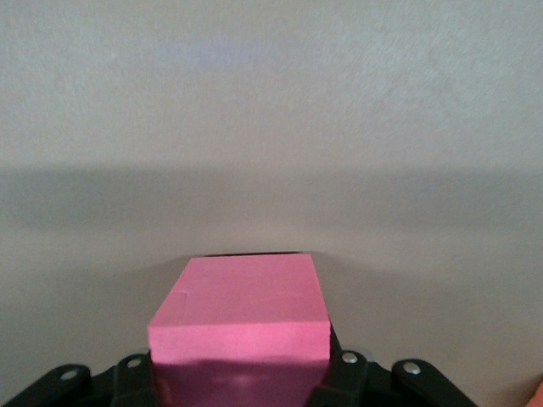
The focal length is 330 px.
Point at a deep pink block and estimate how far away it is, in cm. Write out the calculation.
Location: (240, 328)
Endpoints: (148, 330), (329, 330)
Apparent span = 329 - 148 = 181 px
Real span ≈ 5.9 cm
Depth = focal length × real span / apparent span = 330 × 5.9 / 181 = 10.8 cm
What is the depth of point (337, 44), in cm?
14.8
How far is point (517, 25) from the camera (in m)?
0.148
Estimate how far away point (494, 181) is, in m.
0.165
